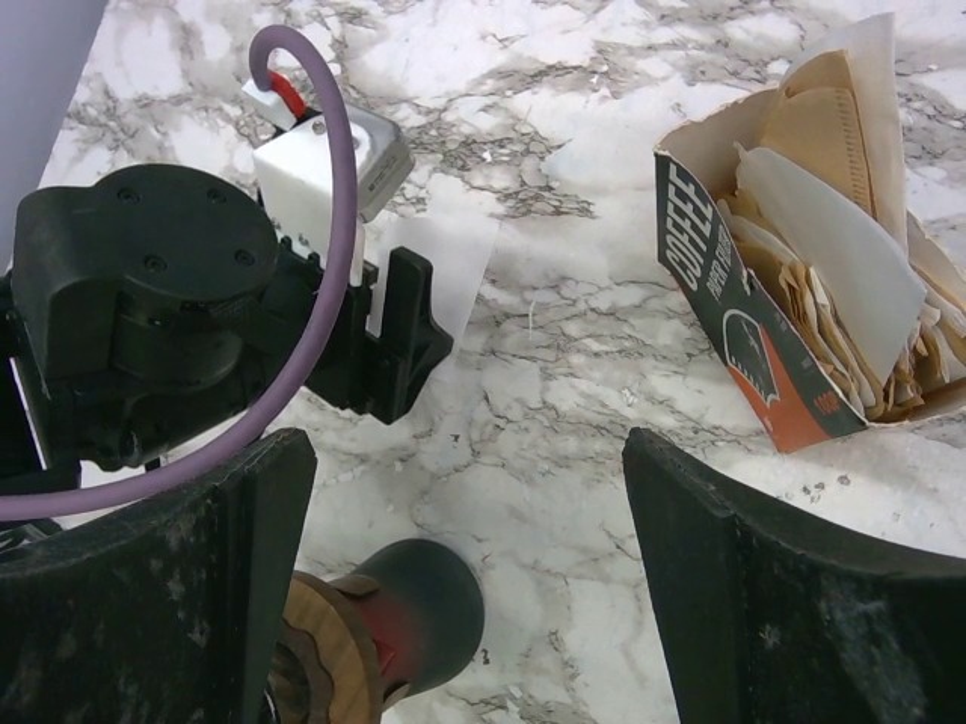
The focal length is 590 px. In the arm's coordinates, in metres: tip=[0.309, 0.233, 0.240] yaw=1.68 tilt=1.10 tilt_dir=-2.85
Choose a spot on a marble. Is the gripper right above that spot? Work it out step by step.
Marble: pixel (532, 104)
Spot straight below the gripper: (607, 465)
Offset right in the image ≈ -0.038 m
Offset up in the image ≈ 0.245 m
Image right, in the arm's axes = (cos(yaw), sin(yaw)) = (cos(1.68), sin(1.68)) = (-0.109, 0.994)
Image up, in the arm's axes = (-sin(yaw), cos(yaw)) = (-0.994, -0.109)
Move = offset right × image right + offset up × image up = -0.038 × (-0.109, 0.994) + 0.245 × (-0.994, -0.109) = (-0.239, -0.064) m
Target = tip + move = (0.309, 0.233) + (-0.239, -0.064) = (0.070, 0.169) m
Length of the move = √((-0.239)² + (-0.064)²) = 0.247 m
Lined up (within 0.02 m)? 0.247 ≥ 0.02, so no
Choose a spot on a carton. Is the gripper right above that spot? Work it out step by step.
Carton: pixel (800, 406)
Spot straight below the gripper: (607, 465)
Offset right in the image ≈ 0.096 m
Offset up in the image ≈ 0.020 m
Image right, in the arm's axes = (cos(yaw), sin(yaw)) = (cos(1.68), sin(1.68)) = (-0.109, 0.994)
Image up, in the arm's axes = (-sin(yaw), cos(yaw)) = (-0.994, -0.109)
Move = offset right × image right + offset up × image up = 0.096 × (-0.109, 0.994) + 0.020 × (-0.994, -0.109) = (-0.030, 0.093) m
Target = tip + move = (0.309, 0.233) + (-0.030, 0.093) = (0.279, 0.326) m
Length of the move = √((-0.030)² + 0.093²) = 0.098 m
Lined up (within 0.02 m)? 0.098 ≥ 0.02, so no
